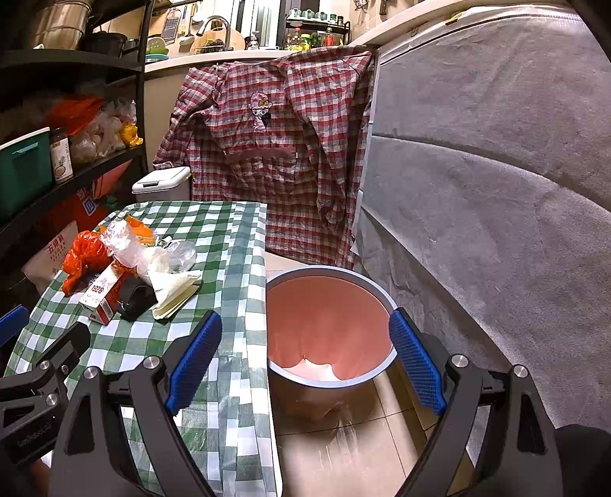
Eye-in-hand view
1. How far off is the pink liner @ [329, 327] from whoever took this picture? Measure in m.
approx. 0.508 meters
2. Report the point-to-point distance between the pink liner @ [329, 327] and the spot at [174, 171]. Measure in m.
approx. 0.782 meters
3. depth check: the spot at [187, 146] vs the spot at [433, 120], which is farther
the spot at [187, 146]
